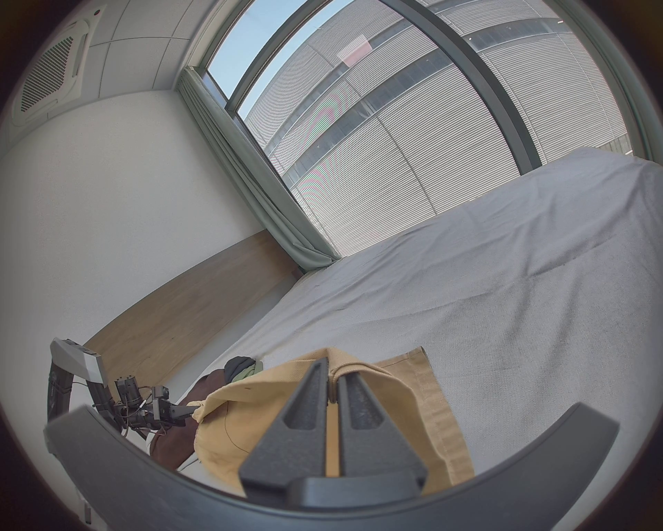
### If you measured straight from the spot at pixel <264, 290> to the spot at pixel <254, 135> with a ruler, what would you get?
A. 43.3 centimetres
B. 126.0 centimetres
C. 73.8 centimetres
B

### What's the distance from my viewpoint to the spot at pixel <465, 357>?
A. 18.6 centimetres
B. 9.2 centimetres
A

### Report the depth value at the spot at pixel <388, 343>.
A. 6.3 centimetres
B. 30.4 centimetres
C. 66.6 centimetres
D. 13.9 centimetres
B

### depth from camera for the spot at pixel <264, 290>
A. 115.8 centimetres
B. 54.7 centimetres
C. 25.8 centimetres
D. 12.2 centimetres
A

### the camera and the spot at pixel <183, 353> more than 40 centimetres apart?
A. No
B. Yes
B

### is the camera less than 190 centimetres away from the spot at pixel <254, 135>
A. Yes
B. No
A

